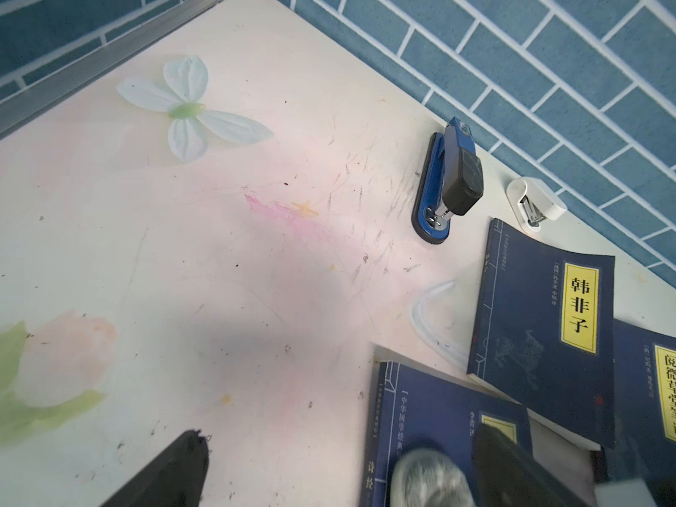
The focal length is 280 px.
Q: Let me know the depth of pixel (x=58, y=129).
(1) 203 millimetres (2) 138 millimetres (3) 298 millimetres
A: 1
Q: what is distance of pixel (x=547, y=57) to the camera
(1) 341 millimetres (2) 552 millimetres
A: 1
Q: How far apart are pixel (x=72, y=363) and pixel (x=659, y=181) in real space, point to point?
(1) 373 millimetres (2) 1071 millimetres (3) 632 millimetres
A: 3
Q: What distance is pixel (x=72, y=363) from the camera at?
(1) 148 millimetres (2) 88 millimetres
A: 1
